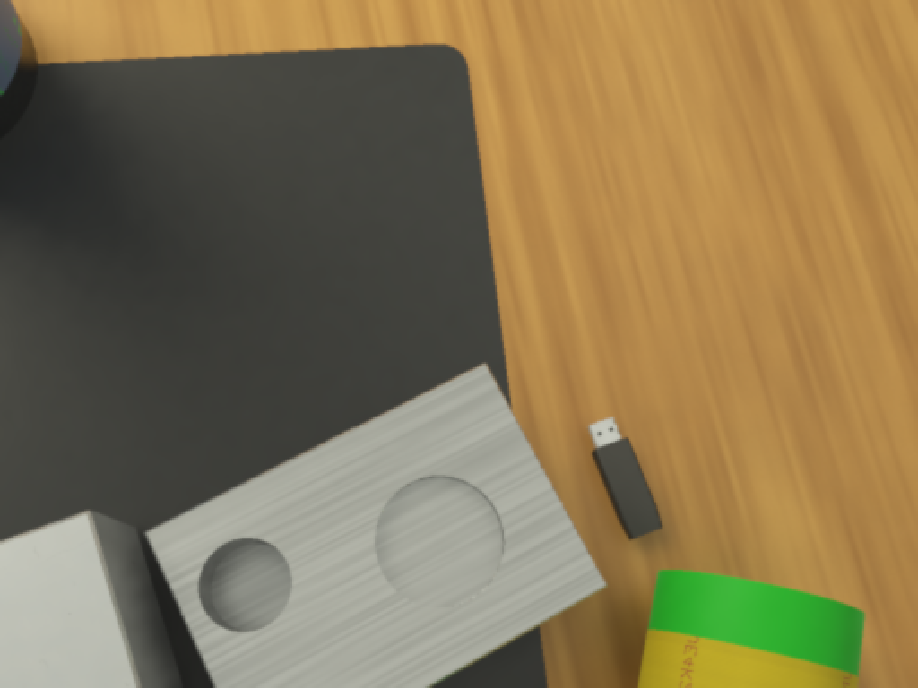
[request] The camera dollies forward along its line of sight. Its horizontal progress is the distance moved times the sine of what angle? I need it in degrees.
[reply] 16
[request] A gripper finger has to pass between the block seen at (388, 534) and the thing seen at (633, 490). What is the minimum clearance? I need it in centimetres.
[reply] 1.8
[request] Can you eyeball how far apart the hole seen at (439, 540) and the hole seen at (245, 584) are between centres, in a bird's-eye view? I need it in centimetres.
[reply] 4.8
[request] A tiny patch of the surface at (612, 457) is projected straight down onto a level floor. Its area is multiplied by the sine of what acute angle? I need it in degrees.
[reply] 89
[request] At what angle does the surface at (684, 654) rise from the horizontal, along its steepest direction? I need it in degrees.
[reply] 55
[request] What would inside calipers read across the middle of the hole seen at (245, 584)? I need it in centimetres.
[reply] 2.2
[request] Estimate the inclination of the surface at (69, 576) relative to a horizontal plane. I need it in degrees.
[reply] 0
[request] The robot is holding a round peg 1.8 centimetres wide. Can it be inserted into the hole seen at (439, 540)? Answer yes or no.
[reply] Yes
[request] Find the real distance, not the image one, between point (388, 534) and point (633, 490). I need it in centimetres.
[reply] 7.3
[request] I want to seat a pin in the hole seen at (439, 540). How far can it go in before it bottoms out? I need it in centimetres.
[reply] 0.3
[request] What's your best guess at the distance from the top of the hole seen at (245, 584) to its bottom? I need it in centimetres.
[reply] 2.0
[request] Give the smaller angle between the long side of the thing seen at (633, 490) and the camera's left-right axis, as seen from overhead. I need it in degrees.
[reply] 70
